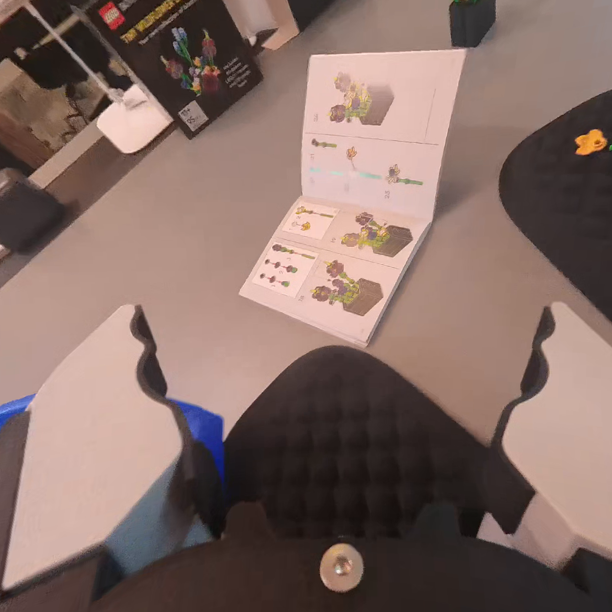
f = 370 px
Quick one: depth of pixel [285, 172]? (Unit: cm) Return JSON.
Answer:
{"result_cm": 34.5}
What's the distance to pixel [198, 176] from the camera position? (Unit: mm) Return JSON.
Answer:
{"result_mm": 404}
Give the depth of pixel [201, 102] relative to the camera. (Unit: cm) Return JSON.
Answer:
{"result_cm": 42.5}
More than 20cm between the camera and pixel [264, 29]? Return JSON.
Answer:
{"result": true}
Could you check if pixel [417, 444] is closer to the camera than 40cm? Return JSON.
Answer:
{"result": true}
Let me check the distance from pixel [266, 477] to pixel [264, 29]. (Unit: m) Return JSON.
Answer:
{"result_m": 0.534}
